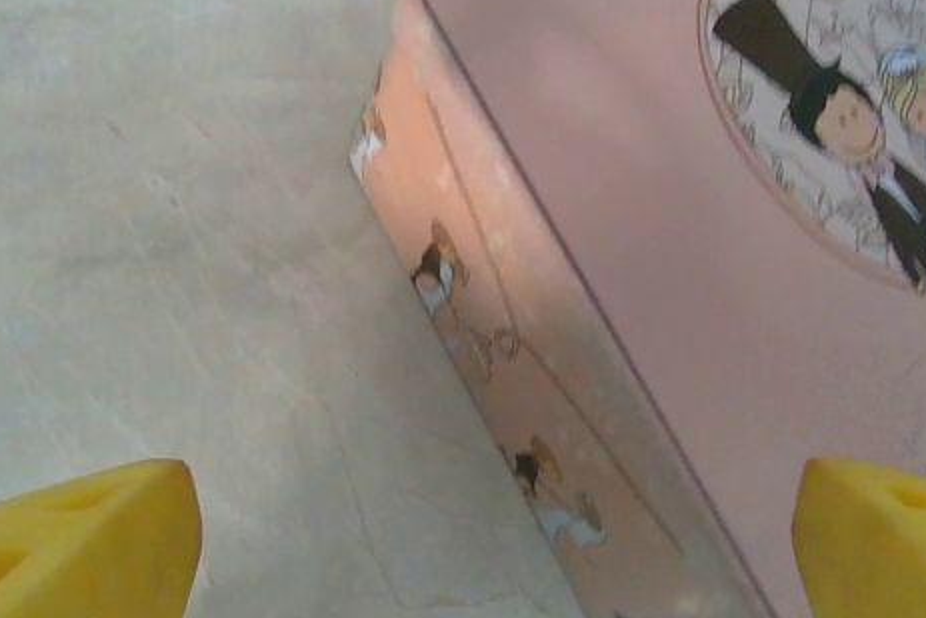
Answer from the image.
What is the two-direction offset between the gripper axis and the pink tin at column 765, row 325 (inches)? 2.4 in to the right, 1.1 in down
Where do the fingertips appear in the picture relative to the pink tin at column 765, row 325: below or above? below
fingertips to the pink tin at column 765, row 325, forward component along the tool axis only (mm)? approx. 77 mm
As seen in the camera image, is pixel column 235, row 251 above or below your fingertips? above
